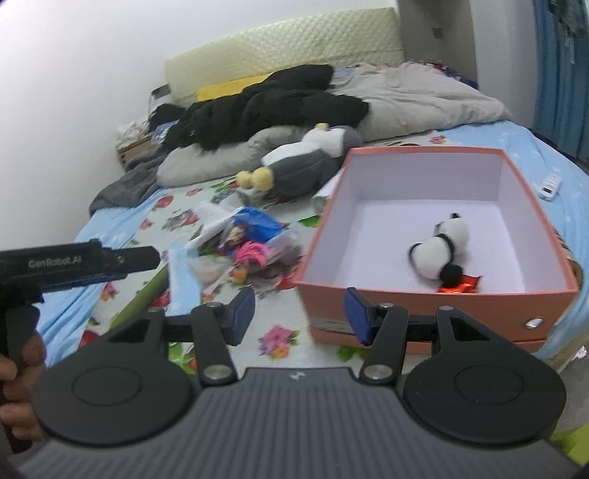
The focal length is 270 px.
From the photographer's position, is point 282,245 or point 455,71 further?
point 455,71

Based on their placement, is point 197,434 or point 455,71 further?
point 455,71

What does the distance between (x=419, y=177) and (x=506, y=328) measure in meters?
0.34

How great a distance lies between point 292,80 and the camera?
0.92m

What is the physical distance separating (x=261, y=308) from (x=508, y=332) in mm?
342

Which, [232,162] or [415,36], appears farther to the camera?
[415,36]

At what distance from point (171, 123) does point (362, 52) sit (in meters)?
1.47

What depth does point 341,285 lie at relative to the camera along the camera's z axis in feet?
1.30

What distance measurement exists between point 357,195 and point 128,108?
2021 mm

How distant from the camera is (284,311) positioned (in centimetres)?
38.8

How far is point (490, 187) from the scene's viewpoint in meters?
0.44

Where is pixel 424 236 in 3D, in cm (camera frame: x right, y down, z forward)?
(21.5, 1.5, 43.6)

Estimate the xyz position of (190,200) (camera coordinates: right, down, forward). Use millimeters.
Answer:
(-308, -77, 732)

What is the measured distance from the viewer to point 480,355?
0.176 ft

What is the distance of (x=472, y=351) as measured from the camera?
0.183 ft

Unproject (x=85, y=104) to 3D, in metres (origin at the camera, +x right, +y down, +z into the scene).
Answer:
(-1.456, -0.838, 1.288)

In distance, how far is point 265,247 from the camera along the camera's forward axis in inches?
16.73

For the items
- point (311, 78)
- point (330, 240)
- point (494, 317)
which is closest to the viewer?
point (494, 317)

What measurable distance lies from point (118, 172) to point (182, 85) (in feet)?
2.69

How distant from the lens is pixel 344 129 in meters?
0.64

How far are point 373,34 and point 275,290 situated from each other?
1999mm

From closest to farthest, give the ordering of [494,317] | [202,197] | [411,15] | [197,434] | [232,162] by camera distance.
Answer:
[197,434] → [494,317] → [202,197] → [232,162] → [411,15]

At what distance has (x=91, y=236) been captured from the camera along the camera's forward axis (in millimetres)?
752
